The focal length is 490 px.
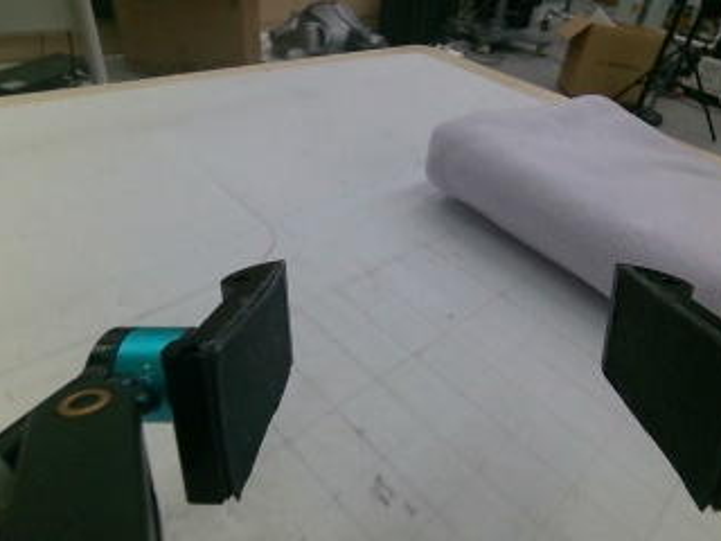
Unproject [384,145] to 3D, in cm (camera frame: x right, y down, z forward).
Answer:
(1.7, -8.6, 33.8)

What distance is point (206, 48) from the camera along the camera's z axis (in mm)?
2113

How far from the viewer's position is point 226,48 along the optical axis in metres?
2.113

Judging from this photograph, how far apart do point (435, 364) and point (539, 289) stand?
7.5cm

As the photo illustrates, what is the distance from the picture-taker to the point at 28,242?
22.6 cm

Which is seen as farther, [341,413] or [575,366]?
[575,366]

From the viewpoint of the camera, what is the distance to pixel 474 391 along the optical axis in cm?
17.8

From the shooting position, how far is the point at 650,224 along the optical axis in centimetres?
20.4

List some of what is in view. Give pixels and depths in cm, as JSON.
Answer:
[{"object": "towel", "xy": [645, 208], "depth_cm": 22.0}]

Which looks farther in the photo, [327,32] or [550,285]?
[327,32]

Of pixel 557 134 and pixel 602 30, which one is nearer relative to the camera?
pixel 557 134

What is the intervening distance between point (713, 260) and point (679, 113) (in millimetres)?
2844

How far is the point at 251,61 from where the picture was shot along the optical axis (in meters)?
2.185

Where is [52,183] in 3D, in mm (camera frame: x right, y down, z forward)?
(-157, -45, 264)

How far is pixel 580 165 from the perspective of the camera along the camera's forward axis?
0.818 feet

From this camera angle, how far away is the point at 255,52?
7.269ft

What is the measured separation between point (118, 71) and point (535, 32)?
2741 millimetres

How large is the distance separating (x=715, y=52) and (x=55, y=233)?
3.471m
